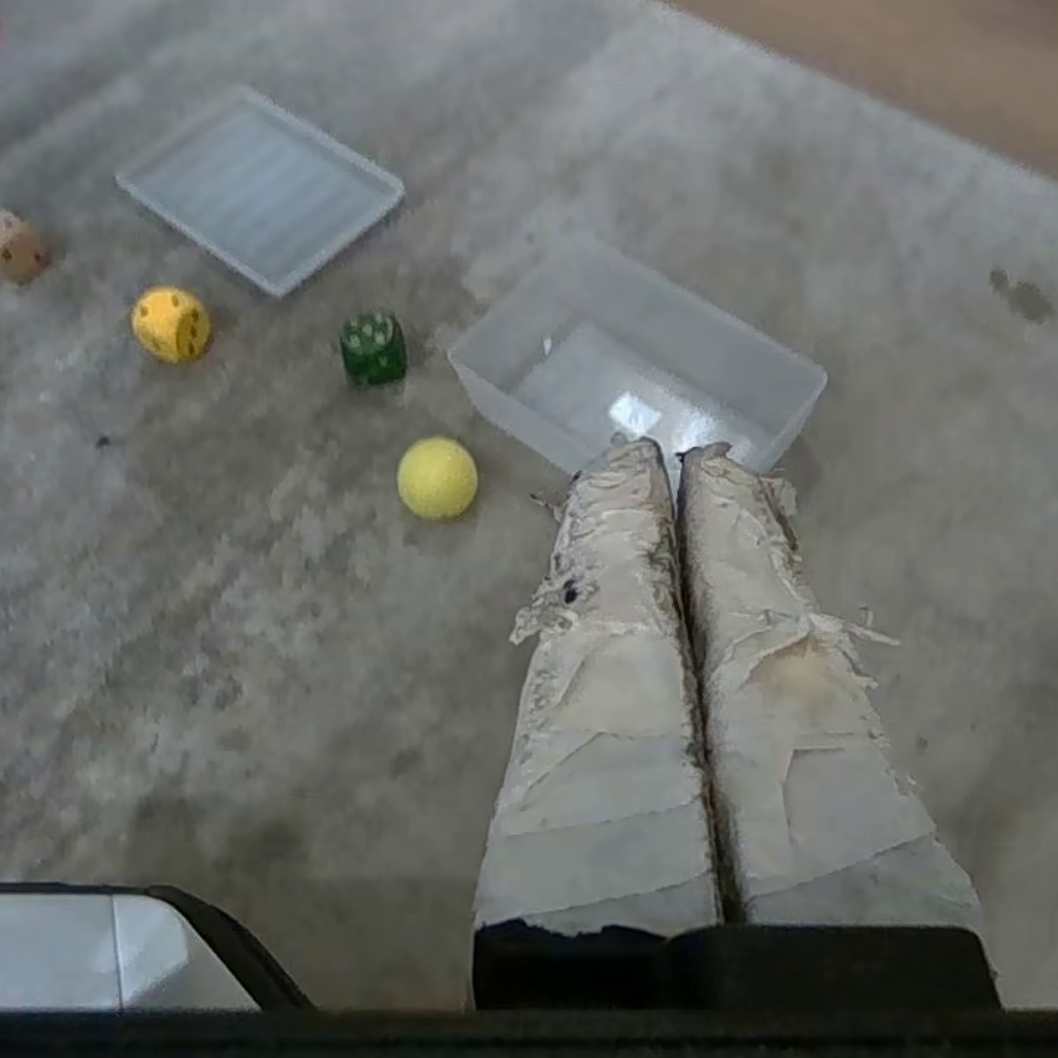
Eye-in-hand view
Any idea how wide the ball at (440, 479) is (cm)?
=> Approximately 6.3 cm
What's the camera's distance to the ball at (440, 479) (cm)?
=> Approximately 75.1 cm
